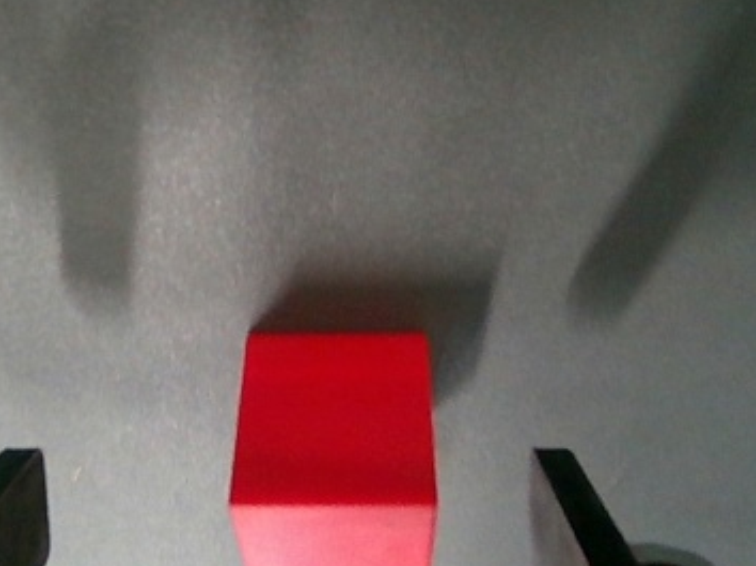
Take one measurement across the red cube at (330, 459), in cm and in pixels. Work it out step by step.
Physical size ≈ 3.4 cm
Opposite edges: (235, 459), (434, 459)
Size in pixels = 434 - 235 = 199 px
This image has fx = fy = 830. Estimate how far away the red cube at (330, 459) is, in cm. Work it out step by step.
Distance = focal length * physical size / size in pixels = 830 * 3.4 / 199 = 14.2 cm
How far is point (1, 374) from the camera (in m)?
0.176
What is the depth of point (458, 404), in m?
0.178
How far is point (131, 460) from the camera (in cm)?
19.4
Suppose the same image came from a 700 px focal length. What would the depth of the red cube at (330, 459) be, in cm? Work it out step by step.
Distance = focal length * physical size / size in pixels = 700 * 3.4 / 199 = 12.0 cm
